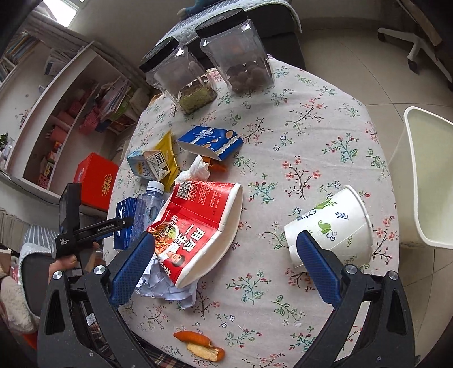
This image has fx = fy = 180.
Question: Teleop here, how wide is the crushed red noodle cup at (198, 226) so I can set the jaws?
Answer: 4.1 inches.

Question: Could you figure out which of the crushed red noodle cup at (198, 226) and the blue biscuit box is farther away?
Answer: The blue biscuit box.

Question: distance camera the paper cup at (331, 226)
Answer: 5.1 inches.

